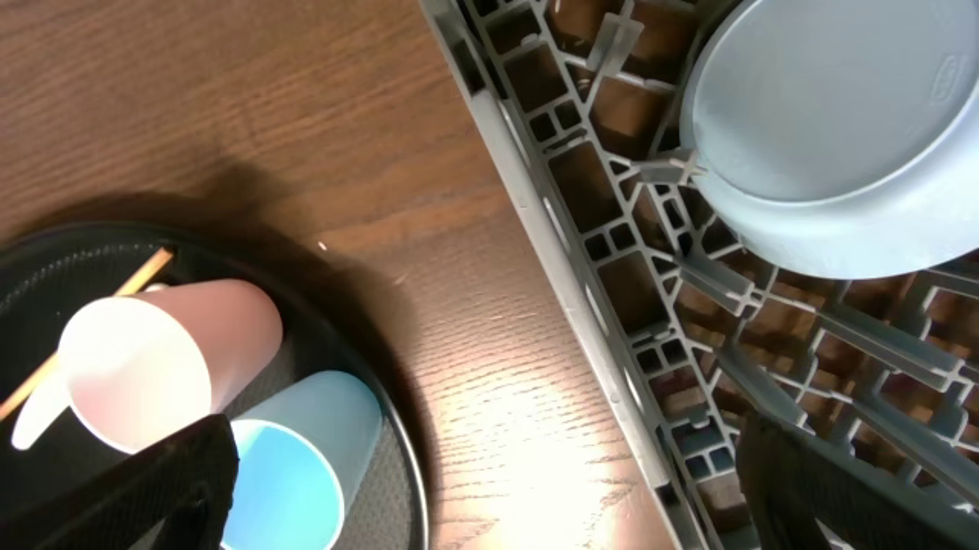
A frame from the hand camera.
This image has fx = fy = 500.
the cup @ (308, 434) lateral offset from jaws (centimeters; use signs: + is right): -8
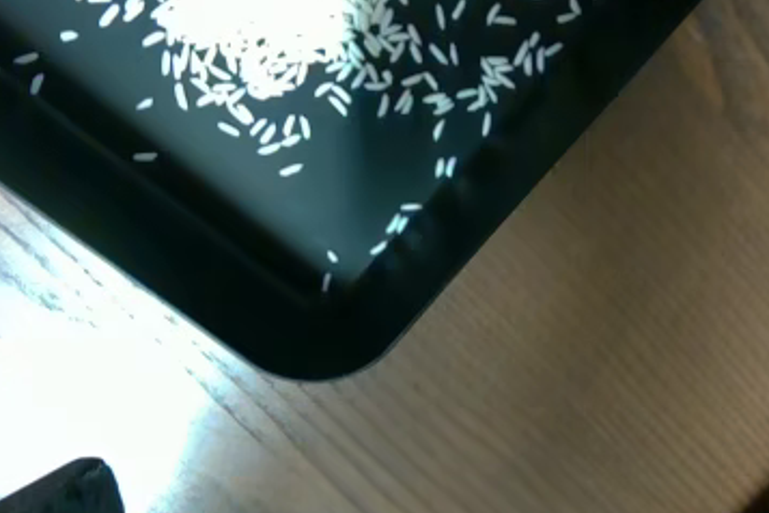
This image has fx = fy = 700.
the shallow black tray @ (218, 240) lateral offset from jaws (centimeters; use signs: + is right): -7
